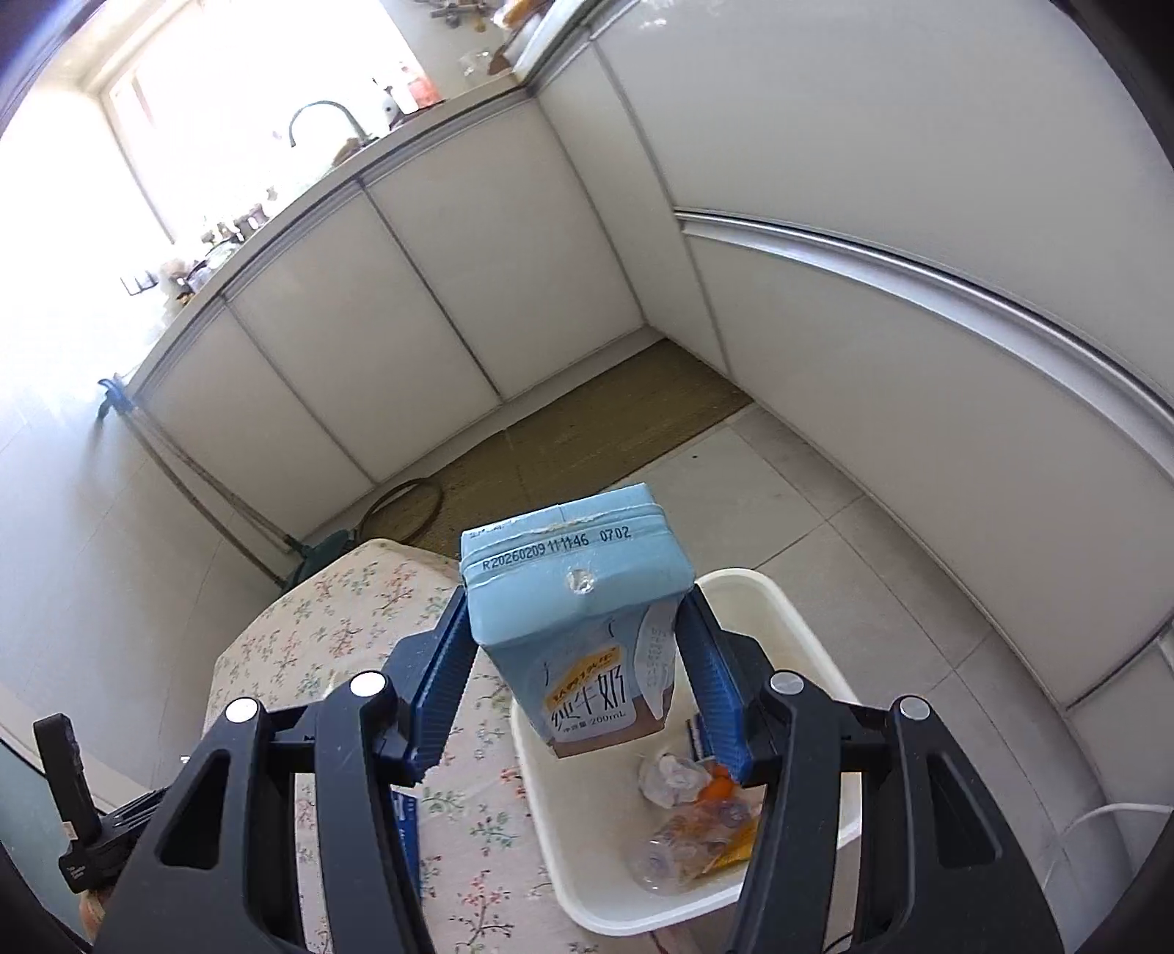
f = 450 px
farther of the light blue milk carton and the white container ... The white container
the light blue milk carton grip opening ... 45 mm
